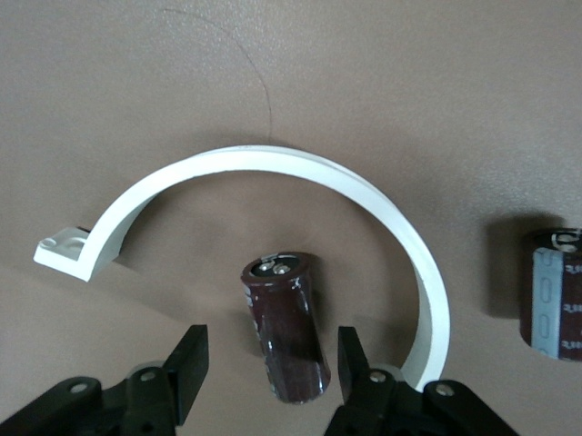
Query: Find the true width of the dark brown electrolytic capacitor. (Unit: cm) Answer in JSON.
Result: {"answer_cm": 2.6}
Query: Can you tell how far the dark brown electrolytic capacitor is from the camera (cm)? Answer in JSON.
Result: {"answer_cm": 14.5}
Query: How far does the dark brown electrolytic capacitor extend at its longest (cm)? Answer in JSON.
Result: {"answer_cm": 6.7}
